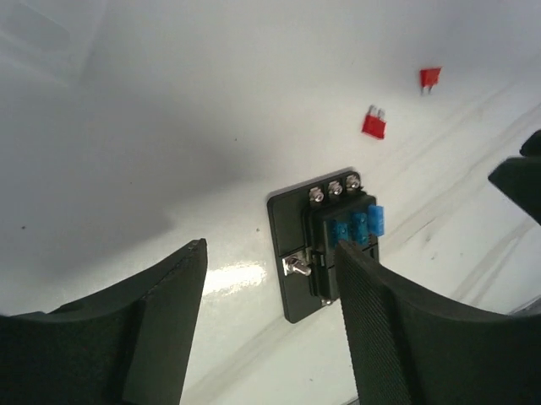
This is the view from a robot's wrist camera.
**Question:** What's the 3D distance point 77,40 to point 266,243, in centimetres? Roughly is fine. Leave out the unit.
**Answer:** 13

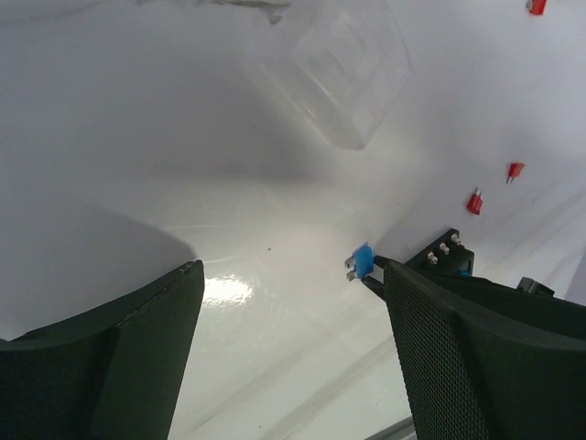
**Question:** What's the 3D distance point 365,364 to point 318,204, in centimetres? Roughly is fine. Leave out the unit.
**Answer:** 15

